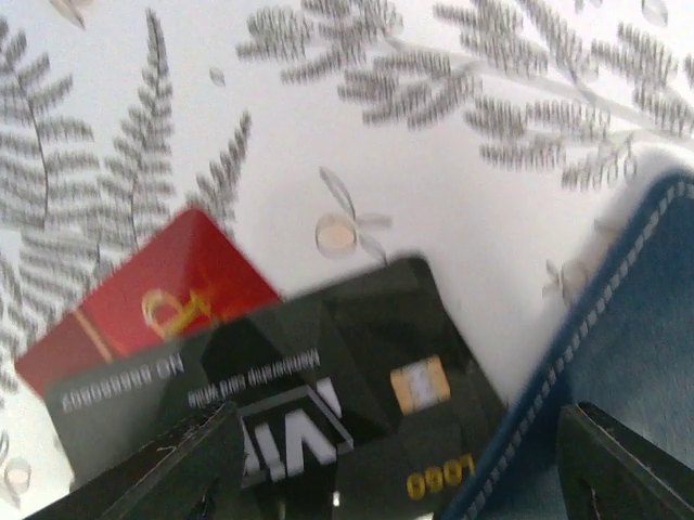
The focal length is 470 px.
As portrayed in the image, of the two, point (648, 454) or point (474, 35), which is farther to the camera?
point (474, 35)

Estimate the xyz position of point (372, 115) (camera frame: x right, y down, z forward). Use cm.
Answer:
(0.5, -3.0, 9.7)

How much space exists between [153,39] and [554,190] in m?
0.09

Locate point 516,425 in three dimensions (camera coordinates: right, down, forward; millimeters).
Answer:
(37, 36, 98)

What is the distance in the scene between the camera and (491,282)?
0.321 feet

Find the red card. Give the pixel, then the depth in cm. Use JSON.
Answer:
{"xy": [148, 303], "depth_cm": 10.4}

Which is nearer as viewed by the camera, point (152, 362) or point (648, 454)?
point (648, 454)

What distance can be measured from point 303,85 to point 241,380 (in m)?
0.06

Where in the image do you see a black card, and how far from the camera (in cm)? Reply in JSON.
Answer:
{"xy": [288, 379], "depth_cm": 10.1}

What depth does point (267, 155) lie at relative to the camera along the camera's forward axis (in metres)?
0.10

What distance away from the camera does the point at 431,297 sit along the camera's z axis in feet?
0.32

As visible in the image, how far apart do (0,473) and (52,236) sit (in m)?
0.05

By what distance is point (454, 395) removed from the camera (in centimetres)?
9.9

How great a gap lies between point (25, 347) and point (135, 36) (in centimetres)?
7.0

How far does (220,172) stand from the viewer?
0.329ft

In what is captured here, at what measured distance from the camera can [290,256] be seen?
10.1 centimetres

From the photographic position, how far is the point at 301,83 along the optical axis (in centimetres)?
9.8

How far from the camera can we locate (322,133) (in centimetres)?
9.8
